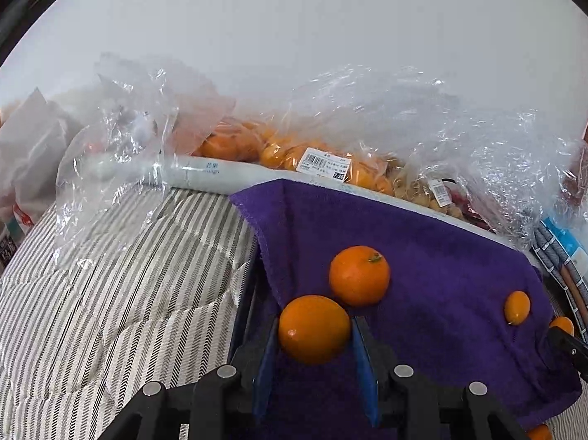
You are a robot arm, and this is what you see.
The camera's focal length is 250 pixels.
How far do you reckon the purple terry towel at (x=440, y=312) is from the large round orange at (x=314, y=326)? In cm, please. They're about 13.8cm apart.
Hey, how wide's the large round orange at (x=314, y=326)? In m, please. Best guess: 0.031m.
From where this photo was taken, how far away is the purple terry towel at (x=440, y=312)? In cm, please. The camera is 19.1cm from the purple terry towel at (x=440, y=312).
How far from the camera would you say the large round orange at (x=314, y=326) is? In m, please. About 0.103m.
